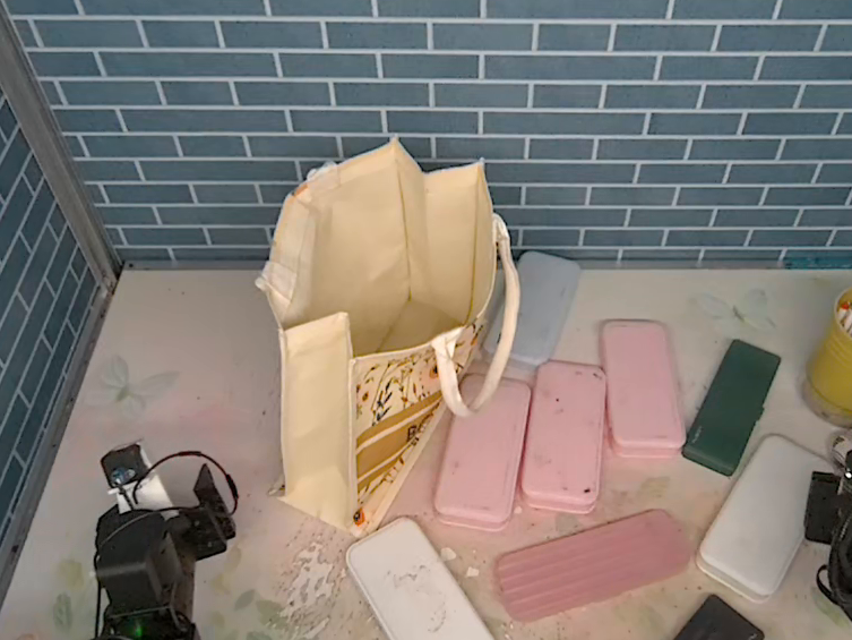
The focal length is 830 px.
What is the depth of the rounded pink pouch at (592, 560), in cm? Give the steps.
Edge pixels: (500, 593), (685, 527)
Real span ≈ 22.9 cm
Apparent span = √((685 − 500)² + (593 − 527)²) = 196 px
Depth = focal length × real span ÷ apparent span = 830 × 22.9 ÷ 196 = 97.0 cm
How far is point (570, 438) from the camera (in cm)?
102.3
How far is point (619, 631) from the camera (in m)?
0.897
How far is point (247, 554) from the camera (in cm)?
94.7
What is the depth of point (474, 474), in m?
0.978
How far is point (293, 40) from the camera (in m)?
0.993
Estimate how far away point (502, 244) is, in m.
0.884
